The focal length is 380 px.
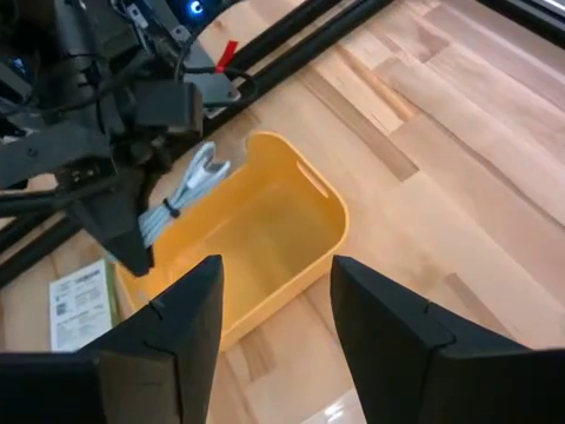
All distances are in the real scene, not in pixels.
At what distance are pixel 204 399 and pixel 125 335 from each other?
0.091 ft

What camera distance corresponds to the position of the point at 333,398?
1.090 ft

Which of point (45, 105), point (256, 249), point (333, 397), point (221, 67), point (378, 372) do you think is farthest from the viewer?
point (221, 67)

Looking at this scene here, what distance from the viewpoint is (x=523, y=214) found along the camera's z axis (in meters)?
0.352

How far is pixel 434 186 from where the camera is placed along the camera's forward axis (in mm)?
382

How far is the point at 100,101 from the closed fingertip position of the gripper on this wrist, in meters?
0.198

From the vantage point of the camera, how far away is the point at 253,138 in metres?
0.374

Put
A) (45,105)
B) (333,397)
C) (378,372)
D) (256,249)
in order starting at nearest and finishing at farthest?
(378,372)
(45,105)
(333,397)
(256,249)

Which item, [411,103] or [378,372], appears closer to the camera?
[378,372]

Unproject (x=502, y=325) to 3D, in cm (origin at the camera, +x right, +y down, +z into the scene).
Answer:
(17.7, 9.2, 32.4)

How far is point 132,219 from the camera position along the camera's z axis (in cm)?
25.4

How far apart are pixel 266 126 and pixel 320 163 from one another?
88 mm

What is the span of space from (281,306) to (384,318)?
1.006 ft

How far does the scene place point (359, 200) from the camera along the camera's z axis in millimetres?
396

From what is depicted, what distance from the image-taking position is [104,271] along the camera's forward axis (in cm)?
43.0

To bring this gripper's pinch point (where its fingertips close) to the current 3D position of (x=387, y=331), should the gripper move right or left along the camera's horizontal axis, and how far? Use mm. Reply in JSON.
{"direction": "right", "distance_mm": 20}

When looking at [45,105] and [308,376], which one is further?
[308,376]

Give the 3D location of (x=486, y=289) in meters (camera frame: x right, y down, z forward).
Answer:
(0.171, 0.065, 0.337)

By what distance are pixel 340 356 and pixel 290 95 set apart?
30.3cm

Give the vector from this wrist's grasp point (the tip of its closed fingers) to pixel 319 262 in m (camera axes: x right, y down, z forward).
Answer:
(0.028, 0.021, 0.199)

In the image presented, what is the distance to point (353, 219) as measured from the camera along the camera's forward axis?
0.390m

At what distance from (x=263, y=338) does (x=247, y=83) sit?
0.989 ft

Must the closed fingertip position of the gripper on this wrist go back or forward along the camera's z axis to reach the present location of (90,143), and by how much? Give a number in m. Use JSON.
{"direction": "forward", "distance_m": 0.079}

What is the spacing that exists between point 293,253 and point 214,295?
0.308 metres

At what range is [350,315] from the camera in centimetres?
9.3

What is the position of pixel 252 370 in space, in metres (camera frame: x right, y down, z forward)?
(-0.029, 0.149, 0.357)

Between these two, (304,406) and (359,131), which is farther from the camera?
(359,131)
